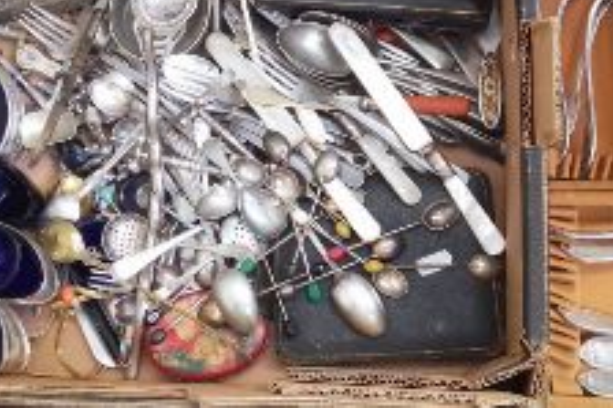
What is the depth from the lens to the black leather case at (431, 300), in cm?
97.0
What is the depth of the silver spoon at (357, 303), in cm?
96.3
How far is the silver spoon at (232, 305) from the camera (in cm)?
97.7
